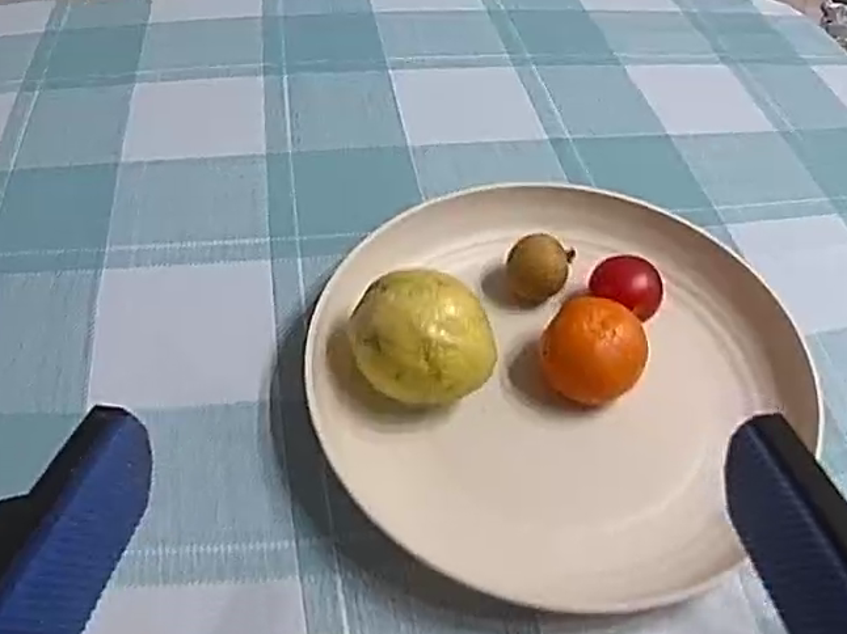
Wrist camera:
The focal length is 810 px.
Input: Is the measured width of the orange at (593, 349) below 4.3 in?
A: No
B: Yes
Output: B: Yes
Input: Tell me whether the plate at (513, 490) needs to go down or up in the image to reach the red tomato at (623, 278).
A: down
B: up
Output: B: up
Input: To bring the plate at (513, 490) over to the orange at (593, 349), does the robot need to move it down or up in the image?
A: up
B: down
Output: A: up
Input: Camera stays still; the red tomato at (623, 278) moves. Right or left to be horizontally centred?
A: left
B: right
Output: A: left
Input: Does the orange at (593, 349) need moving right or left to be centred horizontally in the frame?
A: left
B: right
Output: A: left
